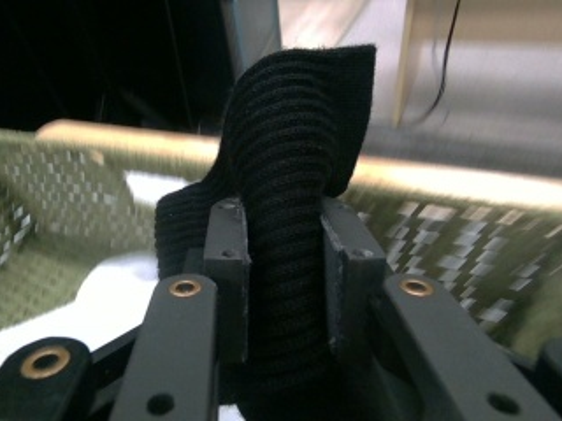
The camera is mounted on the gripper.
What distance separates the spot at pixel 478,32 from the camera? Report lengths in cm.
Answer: around 121.5 centimeters
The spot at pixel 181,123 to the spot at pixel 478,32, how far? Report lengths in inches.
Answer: around 42.2 inches
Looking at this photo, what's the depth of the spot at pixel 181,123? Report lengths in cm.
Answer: around 152.9 centimeters
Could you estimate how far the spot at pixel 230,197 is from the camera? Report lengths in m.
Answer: around 0.114 meters
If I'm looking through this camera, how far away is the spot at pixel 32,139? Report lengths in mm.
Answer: around 235 millimeters
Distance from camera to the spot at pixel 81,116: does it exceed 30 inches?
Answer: yes
